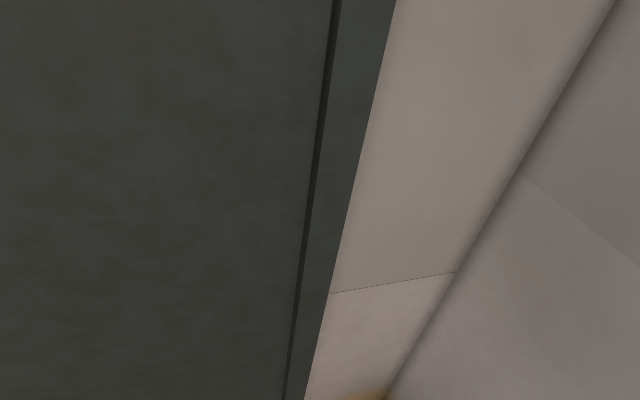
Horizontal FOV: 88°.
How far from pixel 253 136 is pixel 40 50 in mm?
165

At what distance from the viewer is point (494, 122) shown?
447 millimetres

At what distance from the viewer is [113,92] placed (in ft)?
0.864

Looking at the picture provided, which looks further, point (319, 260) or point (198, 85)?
point (319, 260)

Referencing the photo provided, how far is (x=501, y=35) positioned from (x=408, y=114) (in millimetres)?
127

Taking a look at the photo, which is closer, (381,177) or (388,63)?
(388,63)

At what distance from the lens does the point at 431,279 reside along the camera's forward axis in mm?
667

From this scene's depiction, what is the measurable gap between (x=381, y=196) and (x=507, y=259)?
0.850ft

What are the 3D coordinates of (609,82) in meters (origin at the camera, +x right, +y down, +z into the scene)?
(0.342, -0.139, 0.392)

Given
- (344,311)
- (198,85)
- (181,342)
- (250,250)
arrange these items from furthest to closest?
(344,311), (181,342), (250,250), (198,85)

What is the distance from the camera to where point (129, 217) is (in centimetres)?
33.9

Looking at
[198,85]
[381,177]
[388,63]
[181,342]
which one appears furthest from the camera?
[181,342]

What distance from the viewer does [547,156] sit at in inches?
18.61

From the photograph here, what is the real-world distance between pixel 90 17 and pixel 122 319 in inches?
14.24

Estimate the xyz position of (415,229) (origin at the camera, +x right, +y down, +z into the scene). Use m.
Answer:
(0.157, 0.049, 0.548)

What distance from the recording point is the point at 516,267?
537 mm

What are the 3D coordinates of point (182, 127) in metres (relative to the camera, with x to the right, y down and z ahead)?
(-0.123, -0.065, 0.296)

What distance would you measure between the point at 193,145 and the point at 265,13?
0.431 feet

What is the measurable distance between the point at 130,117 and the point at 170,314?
29.0cm

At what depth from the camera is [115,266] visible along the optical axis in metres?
0.375

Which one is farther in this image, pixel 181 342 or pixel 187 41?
pixel 181 342

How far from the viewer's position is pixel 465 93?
403 millimetres

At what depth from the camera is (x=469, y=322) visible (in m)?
0.653
